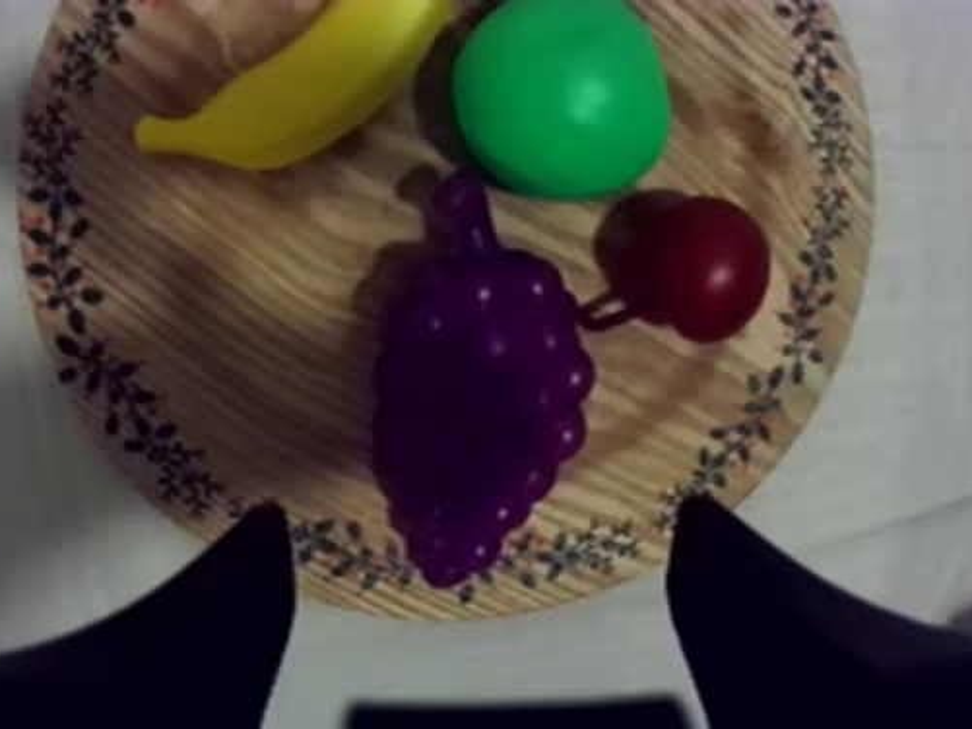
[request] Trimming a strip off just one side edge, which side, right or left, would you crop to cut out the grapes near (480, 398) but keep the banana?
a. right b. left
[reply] a
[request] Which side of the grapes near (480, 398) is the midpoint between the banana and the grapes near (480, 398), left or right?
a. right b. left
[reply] b
